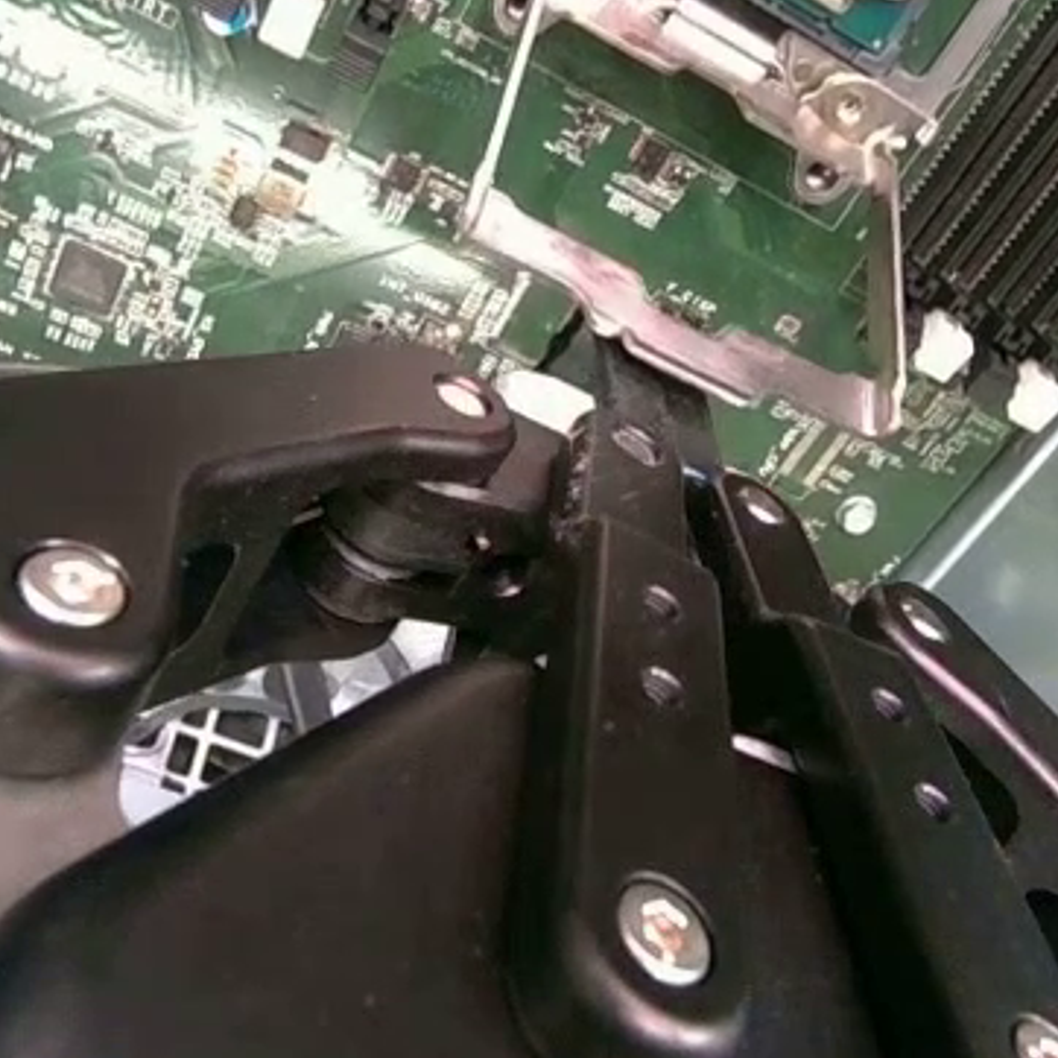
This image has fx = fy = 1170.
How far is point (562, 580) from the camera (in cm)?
9.6
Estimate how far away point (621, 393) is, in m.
0.14
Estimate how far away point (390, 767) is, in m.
0.07
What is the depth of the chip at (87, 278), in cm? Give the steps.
Real size ≈ 1.2 cm
Edges: (53, 267), (122, 290)
Size in pixels = sqrt((122 - 53)^2 + (290 - 267)^2) = 73 px
Distance from the camera = focal length * real size / size in pixels = 1170 * 1.2 / 73 = 19.2 cm
